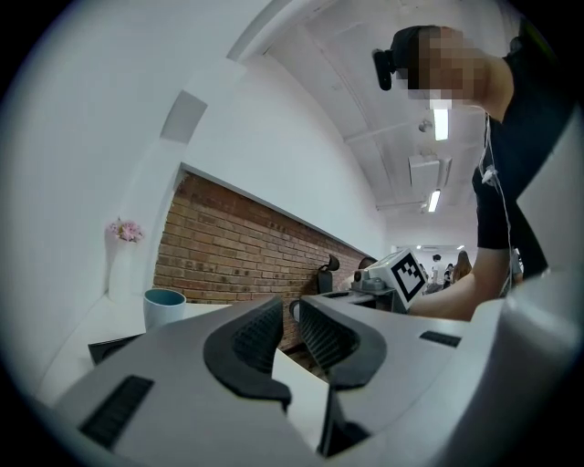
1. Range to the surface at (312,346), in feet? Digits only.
0.3
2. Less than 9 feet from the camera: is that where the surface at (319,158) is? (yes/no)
Yes
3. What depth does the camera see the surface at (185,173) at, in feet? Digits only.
2.1
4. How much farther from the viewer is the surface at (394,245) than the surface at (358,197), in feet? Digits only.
5.9
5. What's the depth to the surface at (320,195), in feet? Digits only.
4.5
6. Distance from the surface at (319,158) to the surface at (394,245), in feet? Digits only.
14.2
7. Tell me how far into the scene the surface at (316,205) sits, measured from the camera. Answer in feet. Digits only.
4.3
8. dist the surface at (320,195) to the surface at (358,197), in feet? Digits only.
4.1
